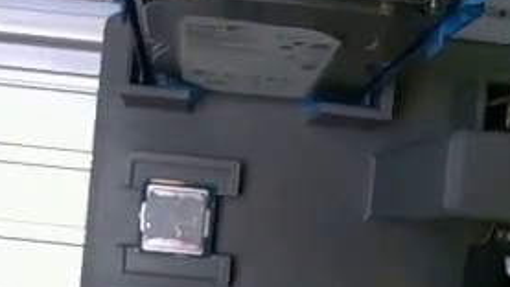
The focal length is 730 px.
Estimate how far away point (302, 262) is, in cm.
37.1
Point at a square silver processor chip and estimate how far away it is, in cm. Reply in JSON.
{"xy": [175, 214], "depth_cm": 35.9}
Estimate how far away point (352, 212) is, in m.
0.370
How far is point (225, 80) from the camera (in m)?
0.334
